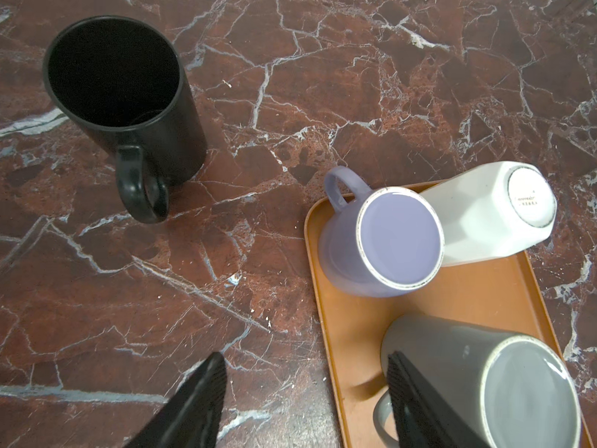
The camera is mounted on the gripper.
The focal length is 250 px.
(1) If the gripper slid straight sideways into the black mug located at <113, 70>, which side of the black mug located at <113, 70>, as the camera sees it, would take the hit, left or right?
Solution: Right
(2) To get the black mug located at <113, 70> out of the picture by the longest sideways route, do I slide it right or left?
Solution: Right
